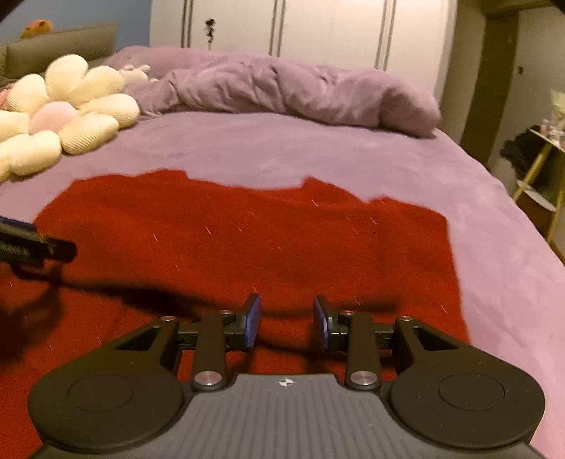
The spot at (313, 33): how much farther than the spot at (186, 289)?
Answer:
1.30 m
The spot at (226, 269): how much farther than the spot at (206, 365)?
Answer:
0.13 m
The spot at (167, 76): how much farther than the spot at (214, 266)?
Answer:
0.50 m
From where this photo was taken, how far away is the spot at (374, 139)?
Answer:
0.59 m
